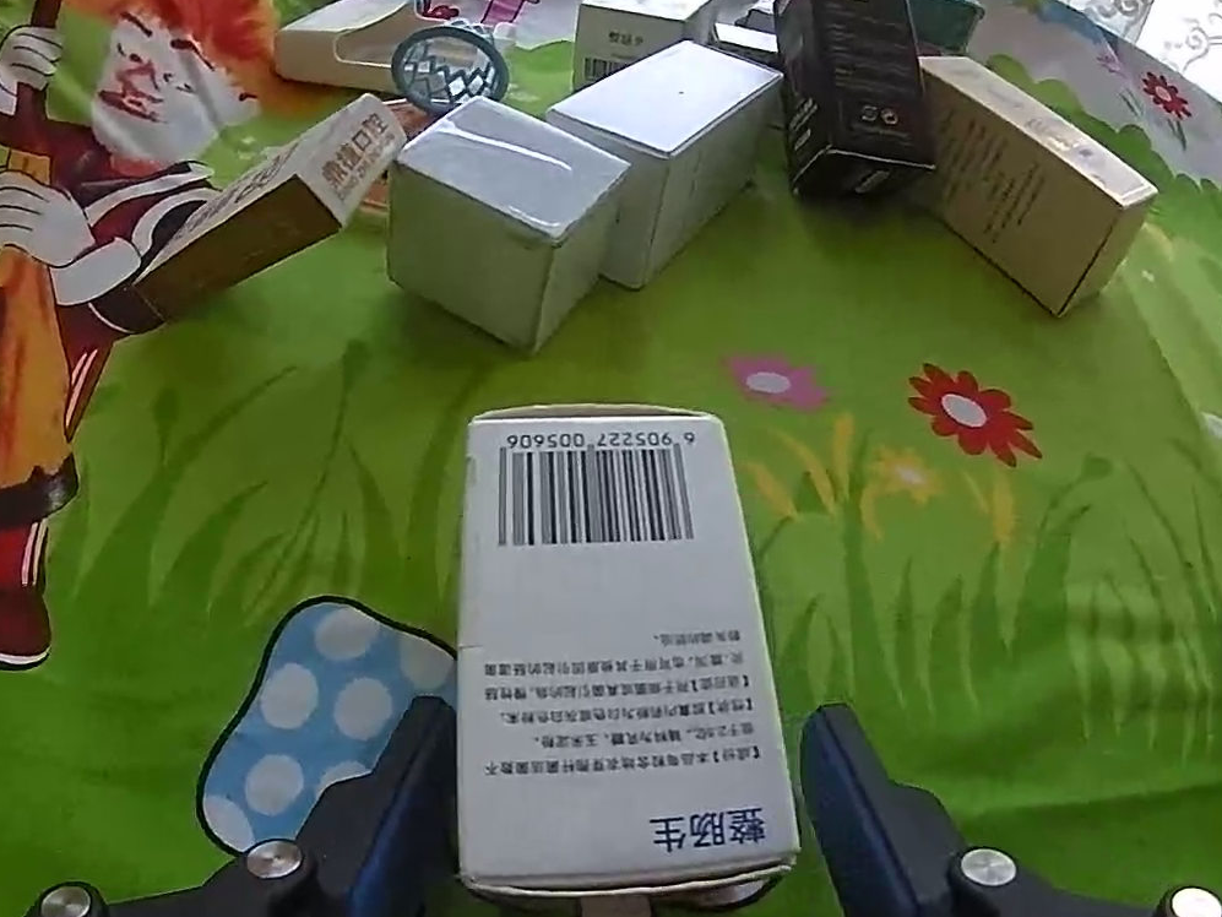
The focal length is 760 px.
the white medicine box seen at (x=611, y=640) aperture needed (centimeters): 4
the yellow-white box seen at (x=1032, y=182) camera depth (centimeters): 19
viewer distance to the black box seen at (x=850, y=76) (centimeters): 19
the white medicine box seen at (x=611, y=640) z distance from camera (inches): 4
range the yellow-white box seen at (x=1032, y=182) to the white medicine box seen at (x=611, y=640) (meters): 0.20
